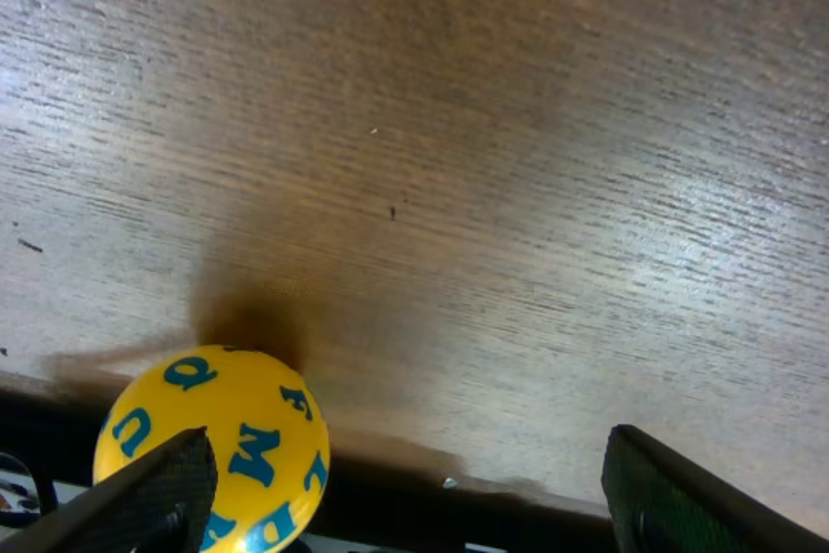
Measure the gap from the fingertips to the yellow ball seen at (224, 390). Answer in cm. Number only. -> 6.0
